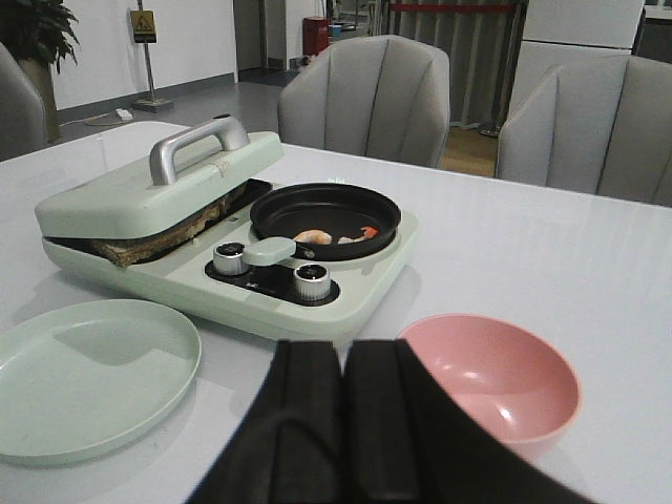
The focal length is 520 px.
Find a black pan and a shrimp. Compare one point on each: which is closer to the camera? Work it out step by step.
Black pan: pixel (337, 209), depth ≈ 62.4 cm
Shrimp: pixel (316, 236), depth ≈ 53.8 cm
Compare the depths: 53.8 < 62.4
Answer: shrimp
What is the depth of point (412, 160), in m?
1.324
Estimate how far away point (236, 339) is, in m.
0.484
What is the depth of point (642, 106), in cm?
115.0
